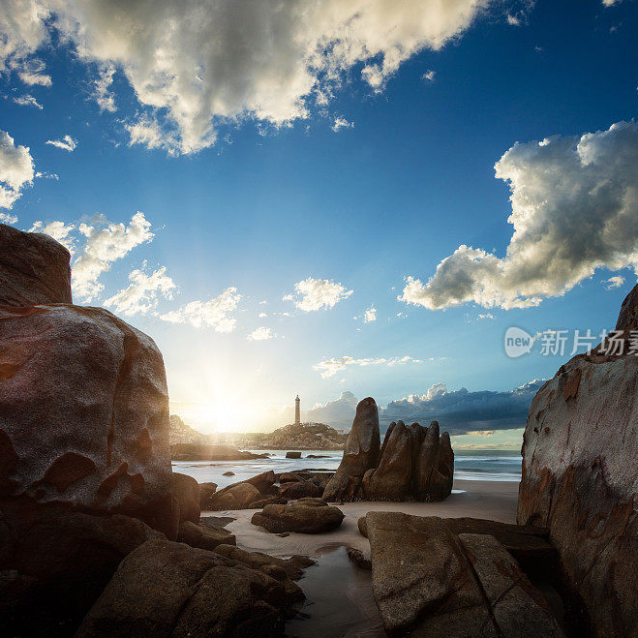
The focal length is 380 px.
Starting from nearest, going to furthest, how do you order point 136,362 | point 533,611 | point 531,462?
point 533,611 < point 136,362 < point 531,462

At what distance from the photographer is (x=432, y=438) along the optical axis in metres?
12.1

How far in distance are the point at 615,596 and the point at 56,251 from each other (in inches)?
317

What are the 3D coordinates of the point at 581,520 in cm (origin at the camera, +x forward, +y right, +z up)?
(401, 294, -227)

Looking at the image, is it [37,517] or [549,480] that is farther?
[549,480]

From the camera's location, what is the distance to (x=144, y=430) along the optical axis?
4.80 meters

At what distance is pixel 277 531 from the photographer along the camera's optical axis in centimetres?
775

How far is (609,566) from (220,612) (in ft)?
11.3

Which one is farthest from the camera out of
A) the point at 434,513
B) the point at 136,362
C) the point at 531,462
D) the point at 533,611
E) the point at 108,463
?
the point at 434,513

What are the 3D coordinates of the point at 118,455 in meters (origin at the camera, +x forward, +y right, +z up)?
(4.37, -2.30, -1.59)

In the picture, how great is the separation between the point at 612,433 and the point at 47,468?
19.4 ft

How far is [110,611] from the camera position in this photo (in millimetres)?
3321

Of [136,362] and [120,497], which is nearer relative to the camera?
[120,497]

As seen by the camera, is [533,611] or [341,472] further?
[341,472]

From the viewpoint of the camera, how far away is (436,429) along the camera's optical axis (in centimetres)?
1254

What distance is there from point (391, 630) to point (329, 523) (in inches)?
204

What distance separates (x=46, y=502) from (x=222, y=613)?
1.99m

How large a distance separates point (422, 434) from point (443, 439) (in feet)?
3.72

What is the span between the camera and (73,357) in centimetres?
419

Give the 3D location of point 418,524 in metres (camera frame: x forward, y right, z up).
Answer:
(4.25, 1.17, -2.41)

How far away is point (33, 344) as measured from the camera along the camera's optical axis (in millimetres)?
4083

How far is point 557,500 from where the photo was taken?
15.6 feet

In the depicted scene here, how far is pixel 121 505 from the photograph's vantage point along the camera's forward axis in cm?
423
